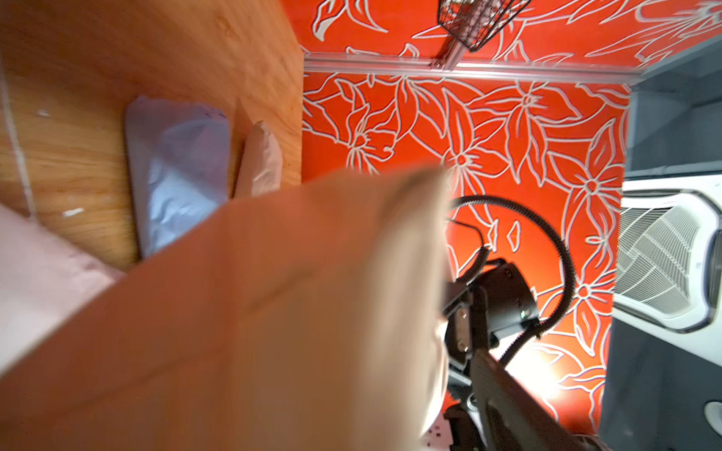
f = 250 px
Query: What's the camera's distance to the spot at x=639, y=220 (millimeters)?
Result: Maybe 1683mm.
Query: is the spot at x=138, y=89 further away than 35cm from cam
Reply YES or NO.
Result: NO
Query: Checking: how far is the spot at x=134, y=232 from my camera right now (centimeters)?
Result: I'd estimate 19.8cm.
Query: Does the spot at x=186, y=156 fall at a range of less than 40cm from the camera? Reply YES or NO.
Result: YES
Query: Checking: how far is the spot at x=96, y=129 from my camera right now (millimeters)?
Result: 168mm from the camera.
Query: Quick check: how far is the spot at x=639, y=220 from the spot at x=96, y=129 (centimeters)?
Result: Roughly 254.8cm in a straight line.
